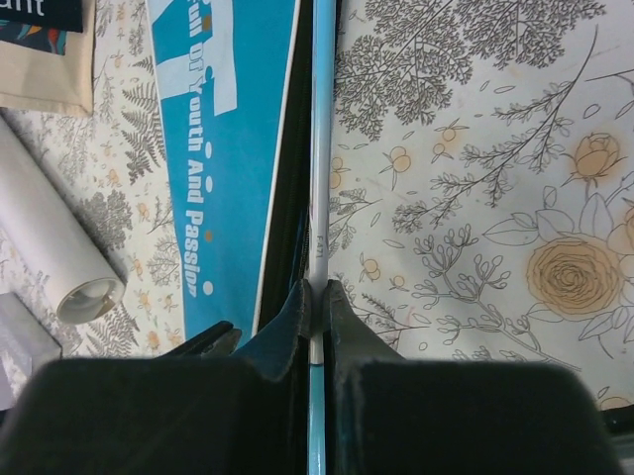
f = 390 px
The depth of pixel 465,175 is 0.21 m.
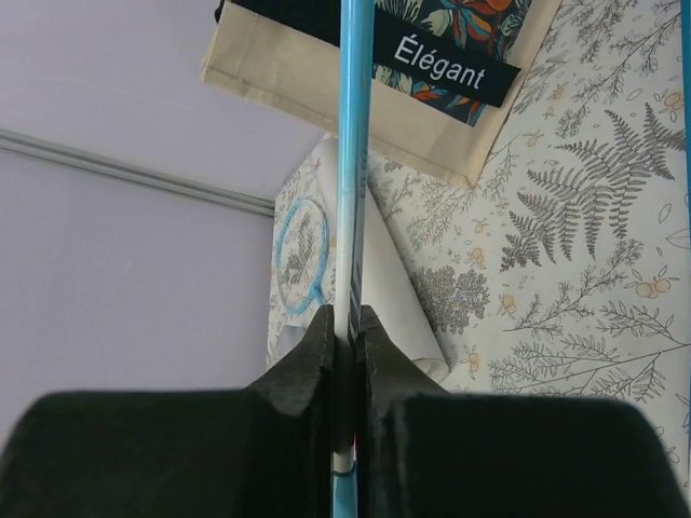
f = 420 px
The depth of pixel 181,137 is 0.79 m.
